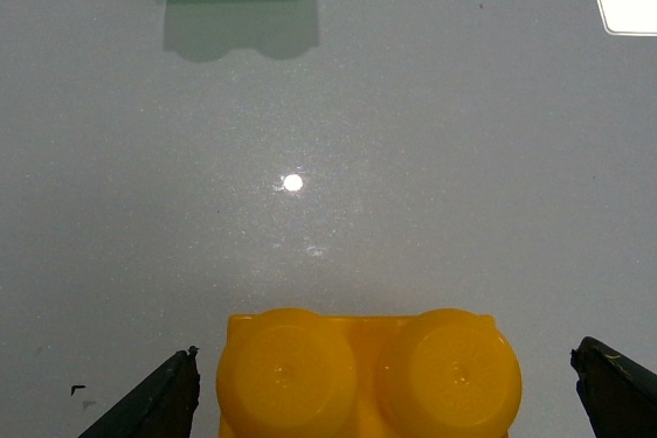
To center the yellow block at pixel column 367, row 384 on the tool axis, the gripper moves 2 mm to the left and 0 mm down.
